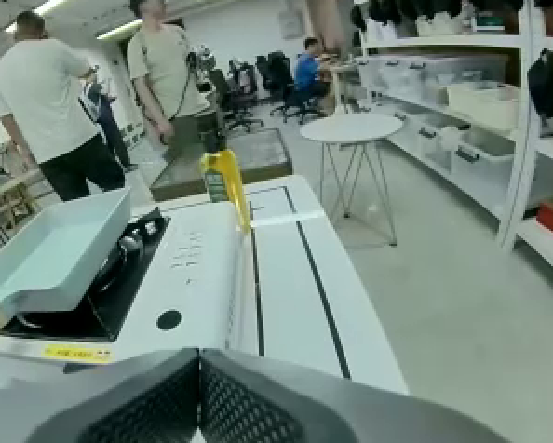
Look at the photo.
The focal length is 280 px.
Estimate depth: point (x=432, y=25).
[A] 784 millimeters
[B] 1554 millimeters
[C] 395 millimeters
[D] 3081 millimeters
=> B
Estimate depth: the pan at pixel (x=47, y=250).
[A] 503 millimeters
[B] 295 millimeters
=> B
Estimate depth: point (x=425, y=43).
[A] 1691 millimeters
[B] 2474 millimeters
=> A
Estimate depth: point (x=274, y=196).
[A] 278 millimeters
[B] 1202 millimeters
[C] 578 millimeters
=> C
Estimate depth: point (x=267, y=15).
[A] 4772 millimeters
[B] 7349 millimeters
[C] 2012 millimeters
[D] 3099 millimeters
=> A
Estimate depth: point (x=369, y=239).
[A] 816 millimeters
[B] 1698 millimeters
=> B
